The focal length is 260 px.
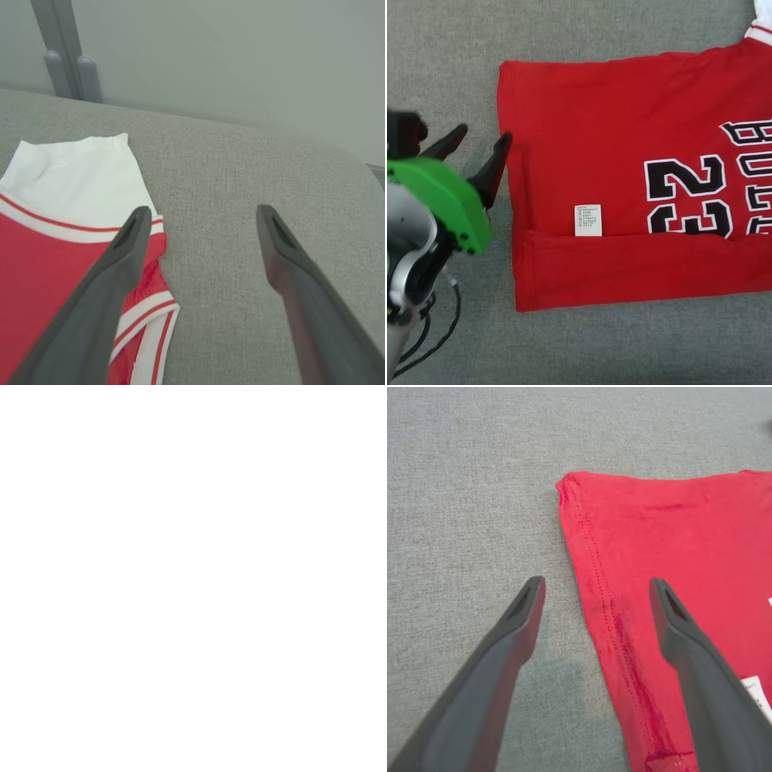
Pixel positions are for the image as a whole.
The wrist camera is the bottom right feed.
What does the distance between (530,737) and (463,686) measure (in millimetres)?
92

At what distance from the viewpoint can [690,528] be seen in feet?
0.63

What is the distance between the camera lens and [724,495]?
210mm

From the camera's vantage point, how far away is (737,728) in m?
0.06

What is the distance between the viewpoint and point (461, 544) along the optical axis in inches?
6.30

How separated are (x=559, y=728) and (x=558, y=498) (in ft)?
0.47

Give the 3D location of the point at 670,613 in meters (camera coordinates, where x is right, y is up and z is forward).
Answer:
(0.030, -0.011, 0.085)

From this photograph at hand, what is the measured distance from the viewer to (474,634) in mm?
146

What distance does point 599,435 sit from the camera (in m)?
0.21

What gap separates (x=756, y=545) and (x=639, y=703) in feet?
0.51

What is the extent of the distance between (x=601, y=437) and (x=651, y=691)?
197mm

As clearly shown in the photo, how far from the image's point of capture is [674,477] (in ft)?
0.70

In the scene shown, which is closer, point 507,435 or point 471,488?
point 471,488

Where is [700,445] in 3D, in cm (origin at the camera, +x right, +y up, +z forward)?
(11.5, 12.7, 23.7)

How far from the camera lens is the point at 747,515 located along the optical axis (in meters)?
0.21

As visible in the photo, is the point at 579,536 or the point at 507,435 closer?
the point at 579,536

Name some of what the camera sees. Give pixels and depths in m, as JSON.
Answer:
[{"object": "garment", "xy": [700, 536], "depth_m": 0.193}]

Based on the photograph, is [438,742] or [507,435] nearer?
[438,742]
